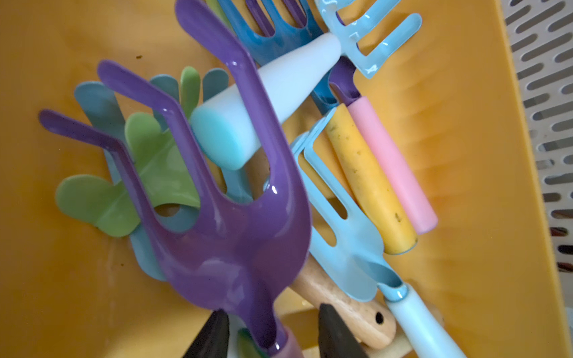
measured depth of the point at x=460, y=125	16.2cm.
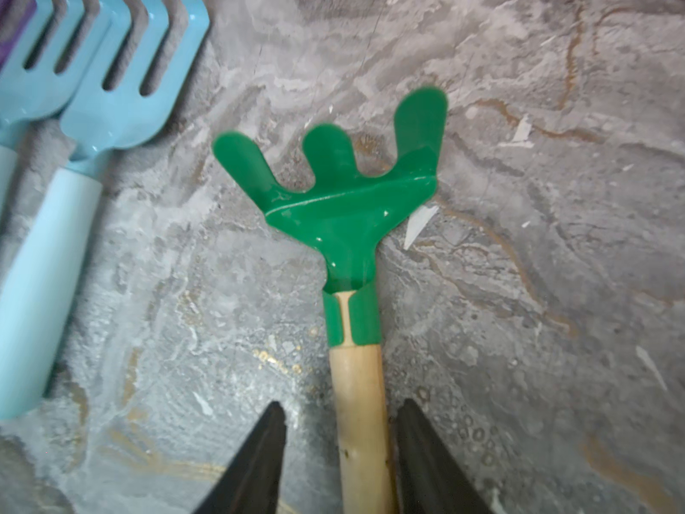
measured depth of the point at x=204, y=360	12.5cm.
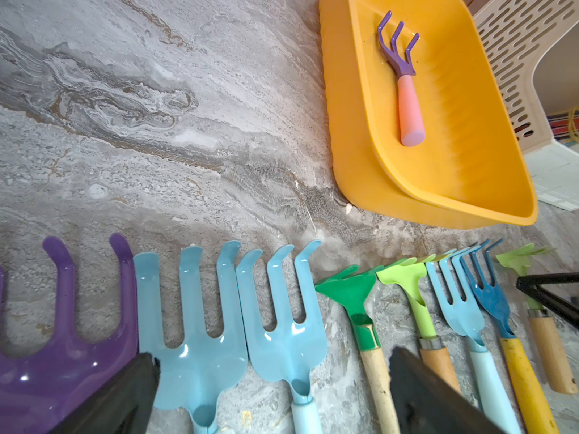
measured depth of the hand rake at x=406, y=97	32.2cm.
